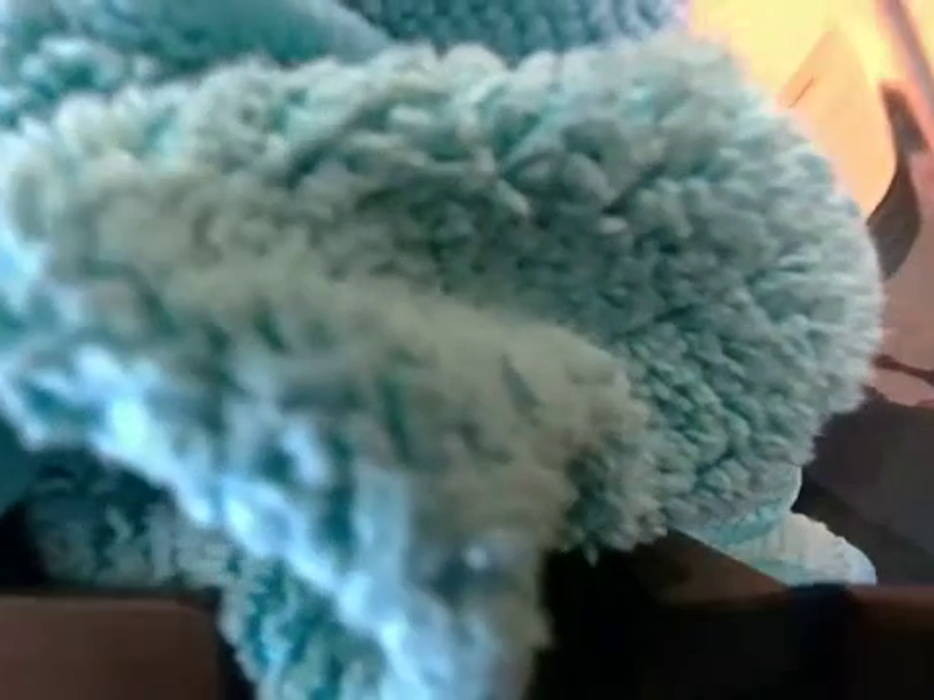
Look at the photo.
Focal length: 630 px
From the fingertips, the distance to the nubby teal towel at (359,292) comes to 5.7 cm.
